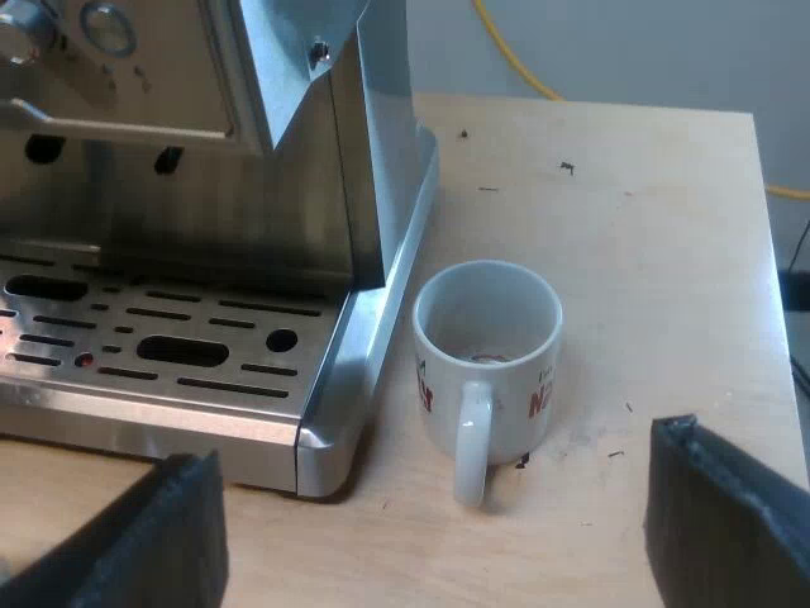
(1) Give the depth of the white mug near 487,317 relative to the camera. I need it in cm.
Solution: 46.5 cm.
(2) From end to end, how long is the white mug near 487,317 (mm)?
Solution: 119 mm.
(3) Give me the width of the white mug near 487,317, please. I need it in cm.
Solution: 7.5 cm.
